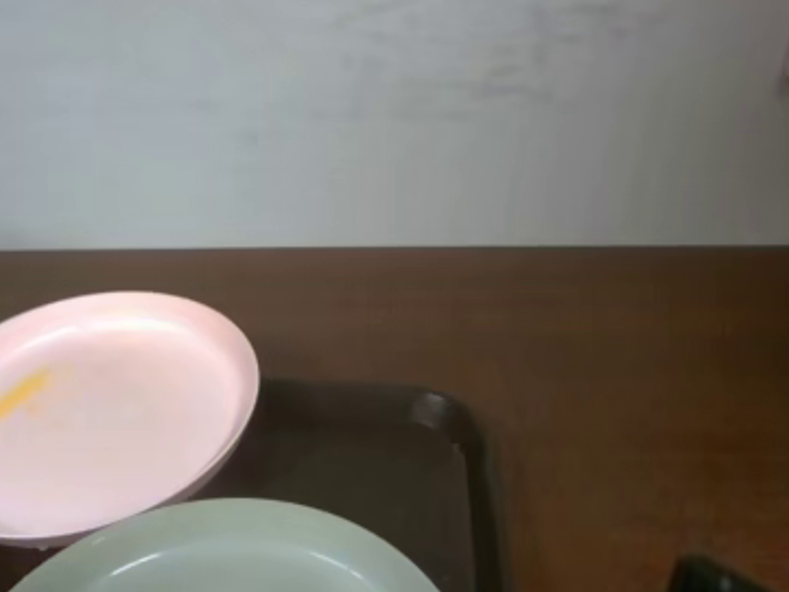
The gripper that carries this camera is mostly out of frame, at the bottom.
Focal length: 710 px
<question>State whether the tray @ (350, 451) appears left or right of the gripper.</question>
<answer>right</answer>
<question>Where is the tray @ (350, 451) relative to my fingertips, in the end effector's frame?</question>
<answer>right 1.4 cm, then down 15.0 cm, then forward 25.1 cm</answer>
